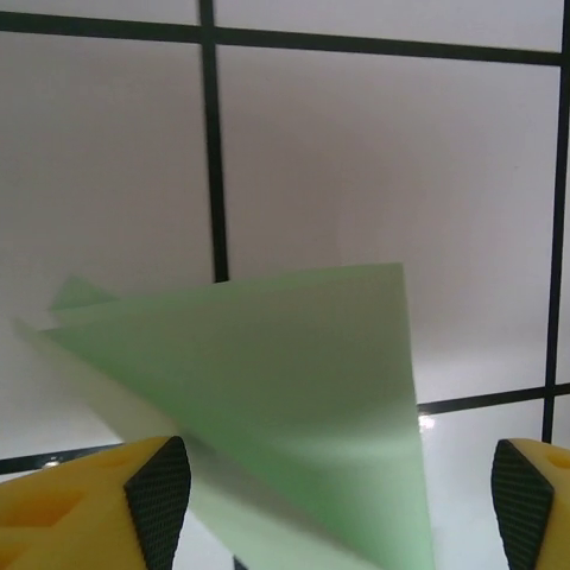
Prompt: What's the distance between the gripper's fingertips and the paper @ x=284, y=373?
Response: 3.8 cm.

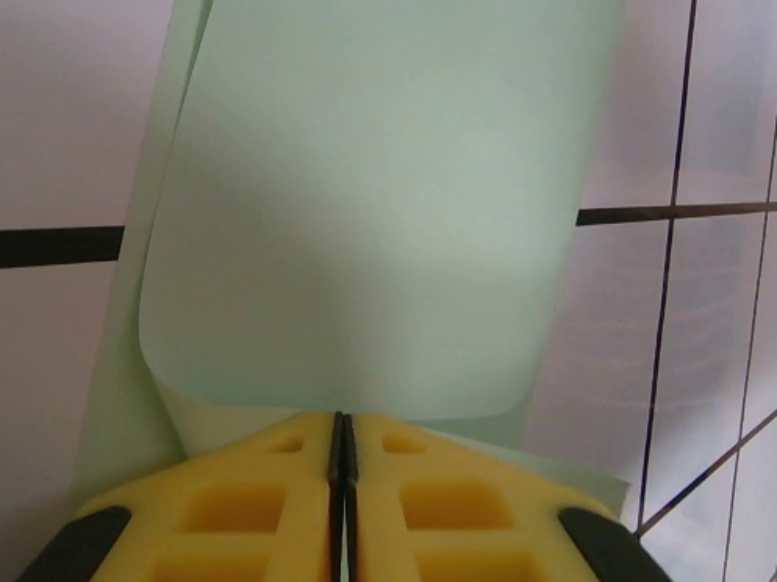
Prompt: What's the distance between the gripper's fingertips and the green paper @ x=385, y=140?
Response: 4.7 cm.

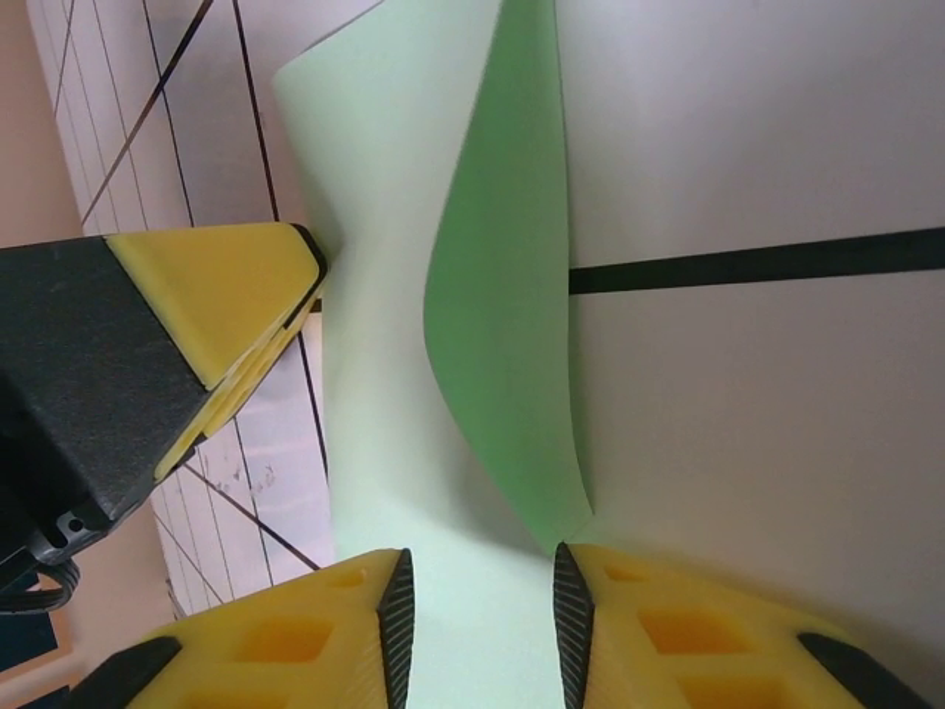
Prompt: What's the distance between the gripper's fingertips and the green paper @ x=496, y=287?
Response: 4.8 cm.

